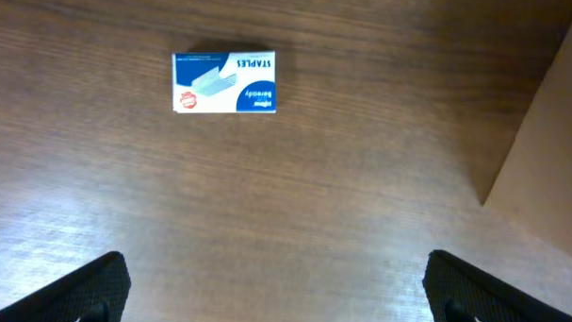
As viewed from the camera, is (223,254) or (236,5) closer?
(236,5)

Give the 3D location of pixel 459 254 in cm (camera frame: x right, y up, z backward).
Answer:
(11.2, -6.0, -19.8)

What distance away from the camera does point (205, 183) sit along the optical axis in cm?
18.3

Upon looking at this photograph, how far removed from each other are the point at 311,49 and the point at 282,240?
0.376 feet

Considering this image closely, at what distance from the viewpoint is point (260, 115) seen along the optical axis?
175 millimetres

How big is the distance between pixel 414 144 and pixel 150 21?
0.164 metres

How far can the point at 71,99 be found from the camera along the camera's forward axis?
170 mm

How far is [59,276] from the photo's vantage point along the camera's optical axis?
0.194m

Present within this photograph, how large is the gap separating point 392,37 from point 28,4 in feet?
0.647

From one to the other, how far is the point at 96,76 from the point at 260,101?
0.095m

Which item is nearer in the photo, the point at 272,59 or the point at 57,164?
the point at 272,59

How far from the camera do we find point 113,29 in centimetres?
16.3

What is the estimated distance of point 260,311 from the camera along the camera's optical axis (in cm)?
20.3

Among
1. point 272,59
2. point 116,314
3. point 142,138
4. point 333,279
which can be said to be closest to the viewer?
point 116,314

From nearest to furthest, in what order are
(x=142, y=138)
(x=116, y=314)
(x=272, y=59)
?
1. (x=116, y=314)
2. (x=272, y=59)
3. (x=142, y=138)

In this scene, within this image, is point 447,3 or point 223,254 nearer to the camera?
point 447,3

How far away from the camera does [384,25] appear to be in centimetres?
16.7

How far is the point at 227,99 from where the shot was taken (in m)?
0.156

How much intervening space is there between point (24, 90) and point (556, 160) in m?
0.286

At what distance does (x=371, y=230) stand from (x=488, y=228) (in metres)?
0.075

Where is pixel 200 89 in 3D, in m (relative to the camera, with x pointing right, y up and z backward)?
(-0.044, 0.037, -0.155)

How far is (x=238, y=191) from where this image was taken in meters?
0.185

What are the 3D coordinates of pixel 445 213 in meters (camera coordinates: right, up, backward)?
(0.099, -0.033, -0.191)
